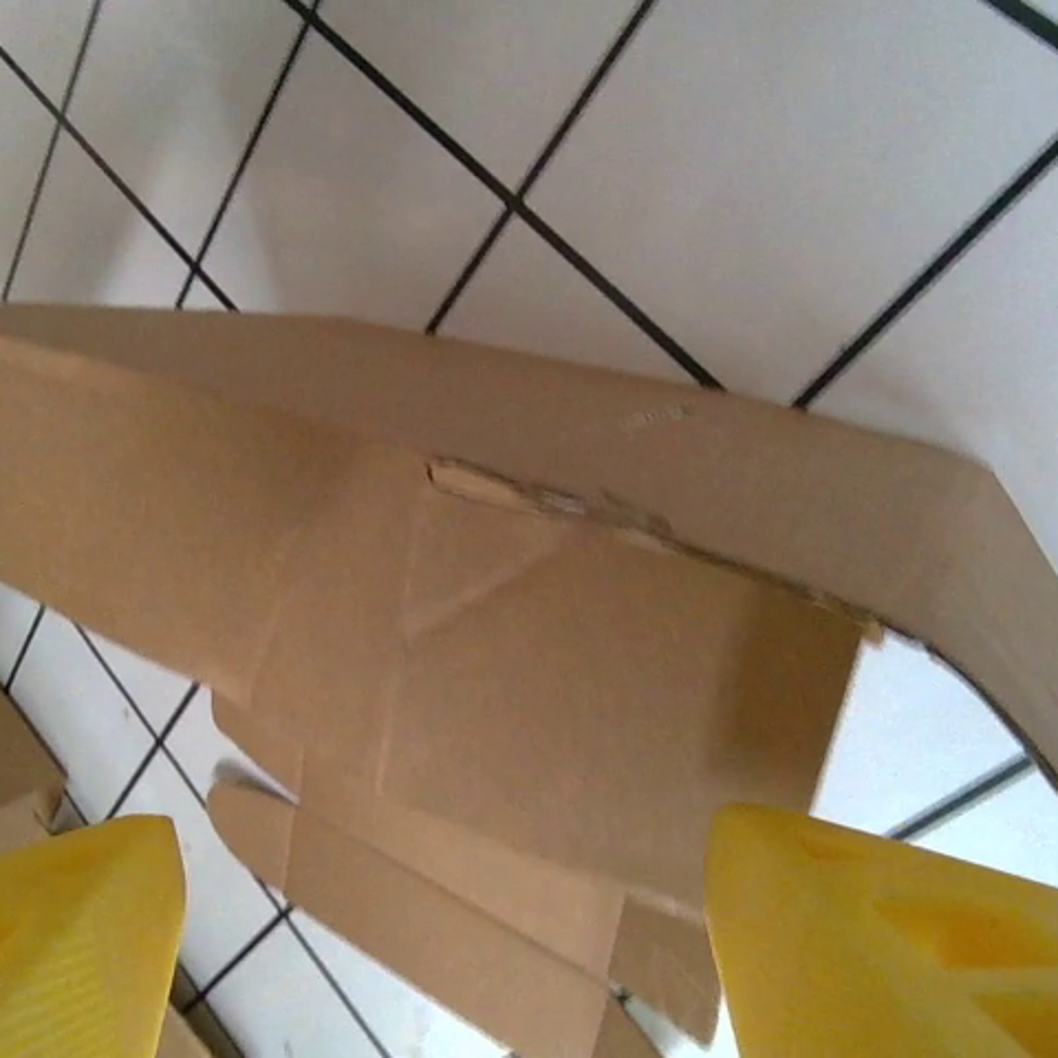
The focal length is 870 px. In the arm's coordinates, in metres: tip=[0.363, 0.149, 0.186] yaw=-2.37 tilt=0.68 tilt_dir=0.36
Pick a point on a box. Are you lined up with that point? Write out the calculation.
Box: at (556, 605)
Going straight down, the gripper lands at: (557, 765)
Gap right in the image ≈ 0.000 m
Gap up in the image ≈ 0.021 m
Image right, in the arm's axes = (cos(yaw), sin(yaw)) = (cos(-2.37), sin(-2.37)) = (-0.717, -0.697)
Image up, in the arm's axes = (-sin(yaw), cos(yaw)) = (0.697, -0.717)
Move = gap right · image right + gap up · image up = 0.000 · (-0.717, -0.697) + 0.021 · (0.697, -0.717) = (0.015, -0.015) m
Goal = tip + move = (0.363, 0.149) + (0.015, -0.015) = (0.378, 0.134) m
Length of the move = √(0.015² + (-0.015)²) = 0.021 m
Lined up (within 0.02 m)? 0.021 ≥ 0.02, so no
